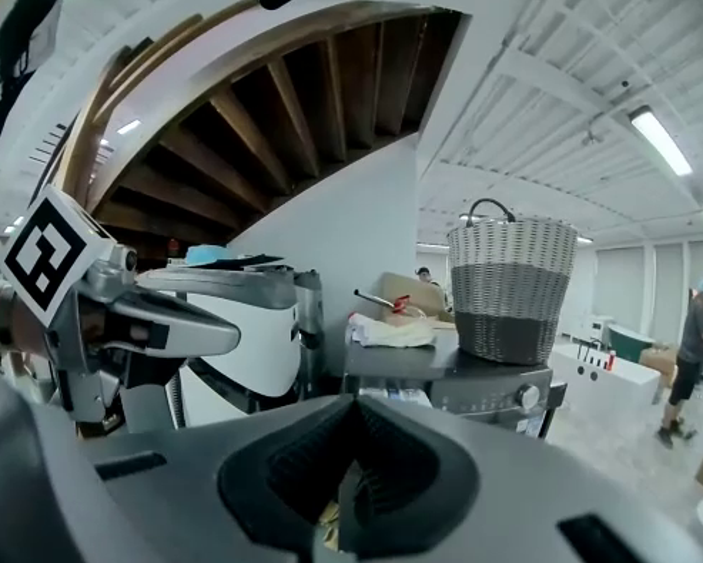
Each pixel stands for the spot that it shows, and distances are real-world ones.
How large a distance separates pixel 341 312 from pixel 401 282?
606 millimetres

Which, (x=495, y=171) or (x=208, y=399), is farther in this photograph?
(x=495, y=171)

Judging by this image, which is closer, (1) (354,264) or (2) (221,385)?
(2) (221,385)

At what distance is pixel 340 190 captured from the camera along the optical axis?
6.101 ft

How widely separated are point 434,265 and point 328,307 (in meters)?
4.337

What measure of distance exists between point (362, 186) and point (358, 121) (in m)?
0.561

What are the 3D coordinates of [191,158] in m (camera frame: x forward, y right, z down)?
(0.878, -0.817, -0.639)

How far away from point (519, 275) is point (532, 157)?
262.4 cm

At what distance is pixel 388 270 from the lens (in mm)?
1969

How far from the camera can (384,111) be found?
58.40 inches

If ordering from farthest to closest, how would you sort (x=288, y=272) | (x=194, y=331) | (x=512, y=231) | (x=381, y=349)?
(x=288, y=272) → (x=381, y=349) → (x=512, y=231) → (x=194, y=331)

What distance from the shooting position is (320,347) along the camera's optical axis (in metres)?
1.488

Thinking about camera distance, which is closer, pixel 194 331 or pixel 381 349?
pixel 194 331

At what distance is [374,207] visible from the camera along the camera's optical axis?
1907 millimetres

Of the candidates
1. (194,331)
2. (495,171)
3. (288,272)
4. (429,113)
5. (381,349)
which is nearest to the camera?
(194,331)

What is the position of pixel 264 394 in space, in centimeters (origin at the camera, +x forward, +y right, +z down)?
(58.4, -26.9, 34.4)

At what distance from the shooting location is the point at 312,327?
4.587 ft

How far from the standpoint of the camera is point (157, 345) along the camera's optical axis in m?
0.115

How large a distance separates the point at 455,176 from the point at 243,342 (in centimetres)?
300.2

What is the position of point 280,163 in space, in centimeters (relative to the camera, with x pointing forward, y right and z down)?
(150.4, -54.6, -91.4)

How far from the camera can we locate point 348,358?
1.851ft

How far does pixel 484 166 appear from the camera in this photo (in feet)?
7.787

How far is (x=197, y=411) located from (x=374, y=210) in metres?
1.875
